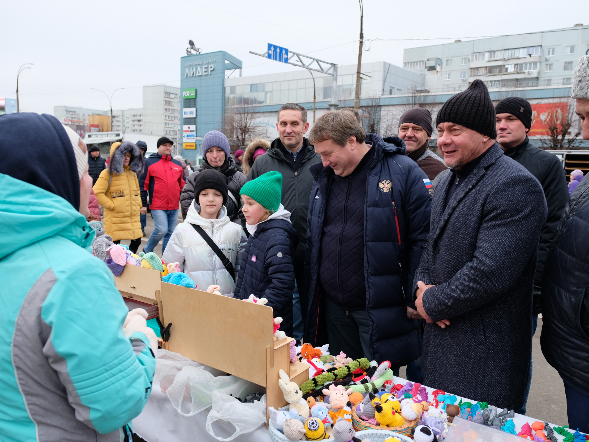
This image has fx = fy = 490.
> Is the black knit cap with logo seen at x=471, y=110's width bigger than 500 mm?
No.
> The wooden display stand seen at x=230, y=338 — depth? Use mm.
1764 mm.
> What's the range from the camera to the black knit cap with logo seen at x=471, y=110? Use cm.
186.6 cm.
